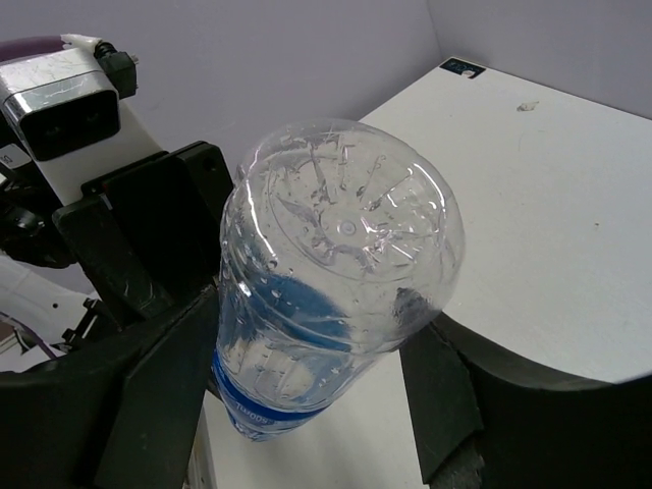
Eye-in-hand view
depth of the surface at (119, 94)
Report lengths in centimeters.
19.0
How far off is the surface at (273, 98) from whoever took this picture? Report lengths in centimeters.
78.0
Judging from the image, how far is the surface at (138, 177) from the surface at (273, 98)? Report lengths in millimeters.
625
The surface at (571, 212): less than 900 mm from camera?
yep
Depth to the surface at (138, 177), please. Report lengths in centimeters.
21.2
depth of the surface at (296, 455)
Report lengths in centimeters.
43.5
